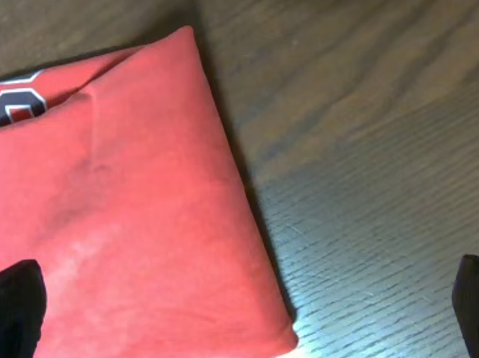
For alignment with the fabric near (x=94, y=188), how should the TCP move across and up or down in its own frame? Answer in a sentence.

You'd move 0.073 m to the left and 0.032 m down.

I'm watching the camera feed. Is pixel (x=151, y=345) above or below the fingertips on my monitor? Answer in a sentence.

Pixel (x=151, y=345) appears below the fingertips in the photo.

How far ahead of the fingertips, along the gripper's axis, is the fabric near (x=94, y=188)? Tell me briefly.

Still 0.098 m.

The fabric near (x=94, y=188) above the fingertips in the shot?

Yes.

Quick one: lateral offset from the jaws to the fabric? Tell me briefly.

Approximately 0.073 m to the left.

